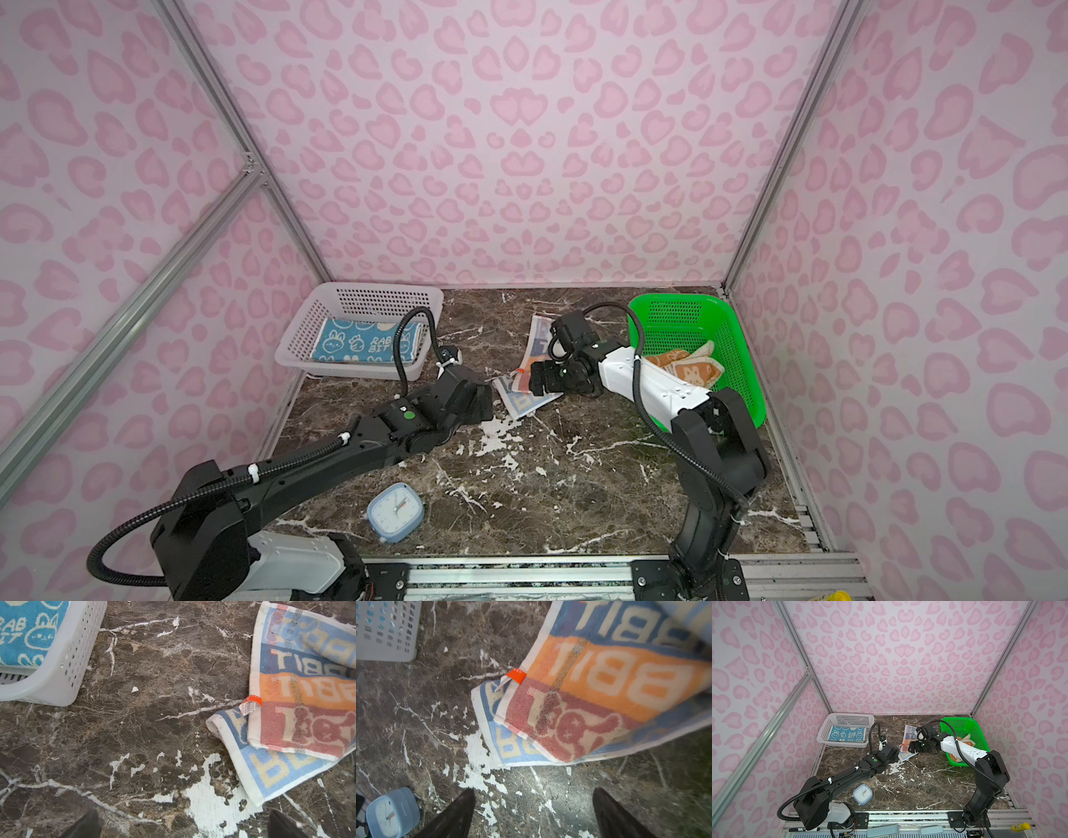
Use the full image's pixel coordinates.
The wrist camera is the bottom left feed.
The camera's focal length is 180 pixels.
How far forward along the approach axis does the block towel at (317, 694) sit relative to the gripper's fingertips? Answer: ~6.7 inches
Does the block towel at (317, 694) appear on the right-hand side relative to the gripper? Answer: Yes
